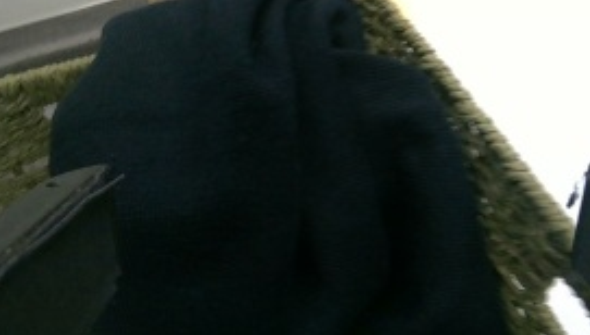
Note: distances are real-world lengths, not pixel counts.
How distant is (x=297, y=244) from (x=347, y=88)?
54 millimetres

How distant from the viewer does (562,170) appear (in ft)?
0.964

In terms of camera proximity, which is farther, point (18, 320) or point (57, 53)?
point (57, 53)

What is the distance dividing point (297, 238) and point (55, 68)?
0.424ft

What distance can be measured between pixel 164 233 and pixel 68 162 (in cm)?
4.8

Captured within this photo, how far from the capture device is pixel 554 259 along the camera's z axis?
153 mm

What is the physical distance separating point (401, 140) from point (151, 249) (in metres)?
0.090

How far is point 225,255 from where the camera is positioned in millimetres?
150

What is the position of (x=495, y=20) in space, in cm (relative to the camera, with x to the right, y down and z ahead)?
(16.2, -11.9, 37.6)

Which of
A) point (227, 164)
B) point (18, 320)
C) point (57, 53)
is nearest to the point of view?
point (18, 320)

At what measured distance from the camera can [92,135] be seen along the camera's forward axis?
0.158 m

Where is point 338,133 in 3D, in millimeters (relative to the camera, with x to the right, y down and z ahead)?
(14, -11, 151)

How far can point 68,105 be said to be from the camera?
0.543 ft

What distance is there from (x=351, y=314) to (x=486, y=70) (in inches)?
9.91

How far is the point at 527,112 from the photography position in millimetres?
322

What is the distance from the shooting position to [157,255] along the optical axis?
0.483 ft

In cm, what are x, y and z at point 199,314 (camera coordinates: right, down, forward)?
(-3.1, 4.7, 15.3)

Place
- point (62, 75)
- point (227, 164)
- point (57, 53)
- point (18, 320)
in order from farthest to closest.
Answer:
point (57, 53) → point (62, 75) → point (227, 164) → point (18, 320)

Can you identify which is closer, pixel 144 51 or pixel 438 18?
pixel 144 51

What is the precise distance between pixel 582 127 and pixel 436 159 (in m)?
0.205

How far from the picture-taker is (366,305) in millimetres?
170

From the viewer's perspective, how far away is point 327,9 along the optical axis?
0.155 m

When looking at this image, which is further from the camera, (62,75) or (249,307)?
(62,75)
